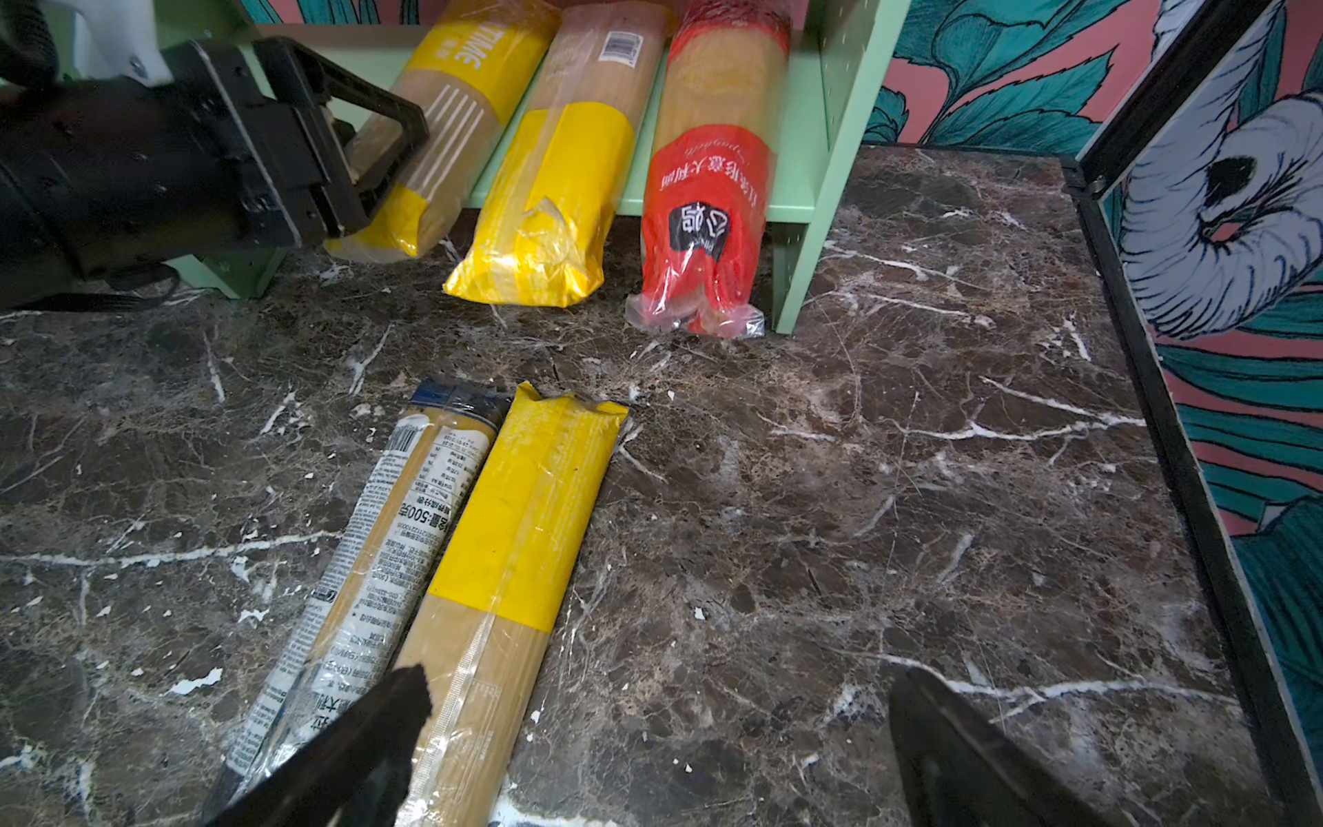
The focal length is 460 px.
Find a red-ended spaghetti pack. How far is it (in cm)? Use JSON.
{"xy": [719, 118], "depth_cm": 25.7}
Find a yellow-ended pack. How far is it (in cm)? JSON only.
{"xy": [548, 211], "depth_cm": 23.4}
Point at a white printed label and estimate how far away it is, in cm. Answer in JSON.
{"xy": [411, 426], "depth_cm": 33.8}
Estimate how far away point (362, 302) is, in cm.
43.4
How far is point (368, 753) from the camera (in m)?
0.075
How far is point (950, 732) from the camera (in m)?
0.073
